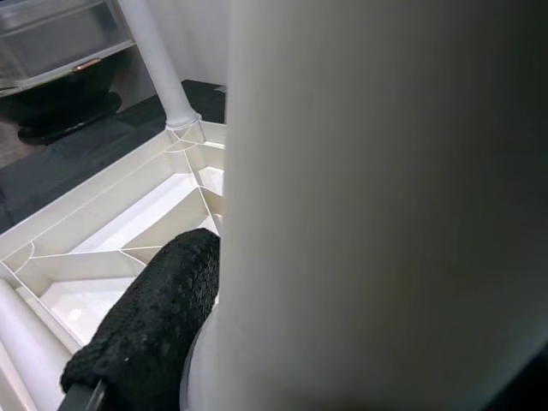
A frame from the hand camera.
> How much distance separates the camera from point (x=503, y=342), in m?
0.060 m
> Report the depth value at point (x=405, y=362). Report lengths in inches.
2.7 in
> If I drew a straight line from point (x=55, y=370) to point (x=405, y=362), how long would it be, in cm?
24.3 cm
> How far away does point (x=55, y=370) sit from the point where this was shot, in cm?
22.5 cm
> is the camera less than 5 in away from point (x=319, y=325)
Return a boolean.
true
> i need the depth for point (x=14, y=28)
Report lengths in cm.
70.2 cm
